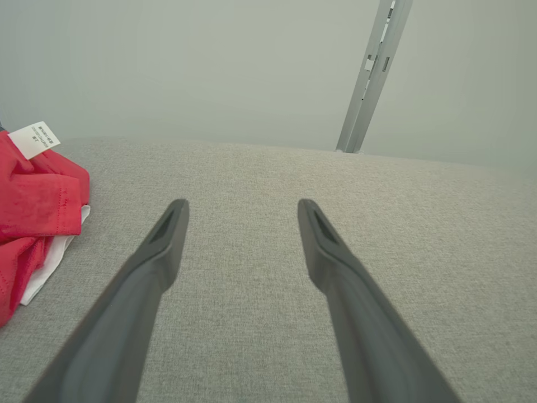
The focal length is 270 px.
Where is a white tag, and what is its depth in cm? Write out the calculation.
Pixel: (34, 139)
Endpoints: (28, 126), (41, 152)
Apparent size = √((41 - 28)² + (152 - 126)²) = 29 px
Real size ≈ 2.5 cm
Distance from the camera = focal length × real size / apparent size = 270 × 2.5 / 29 = 23.3 cm
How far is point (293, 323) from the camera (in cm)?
20.1
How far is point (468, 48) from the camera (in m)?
0.67
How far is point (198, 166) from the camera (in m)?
0.38
